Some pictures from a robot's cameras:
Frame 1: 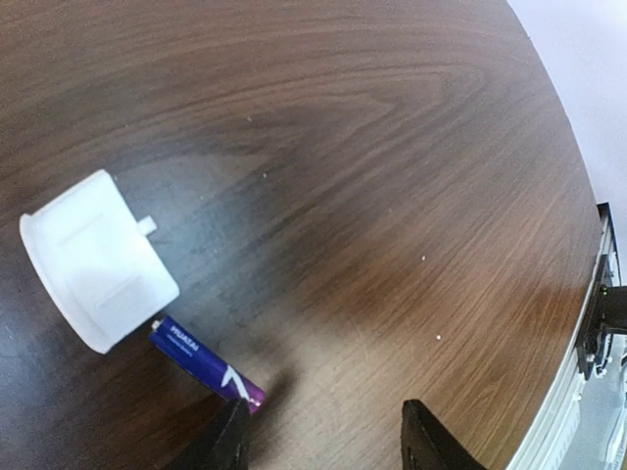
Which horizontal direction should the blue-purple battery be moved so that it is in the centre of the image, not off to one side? right
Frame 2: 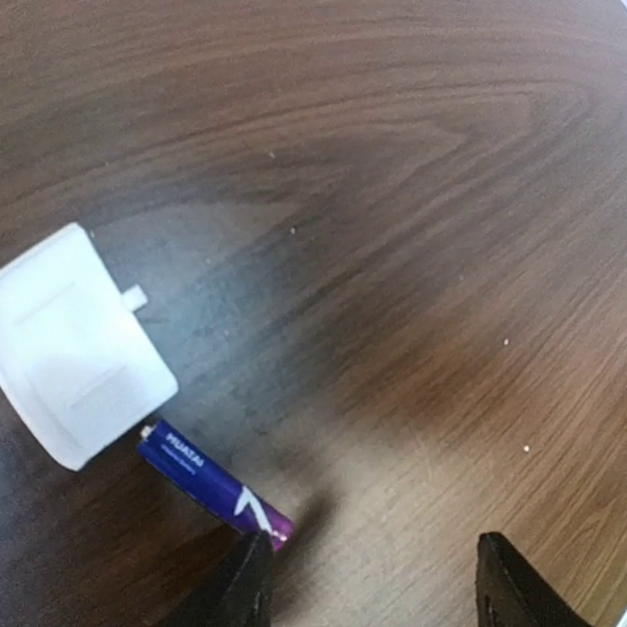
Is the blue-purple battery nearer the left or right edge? left
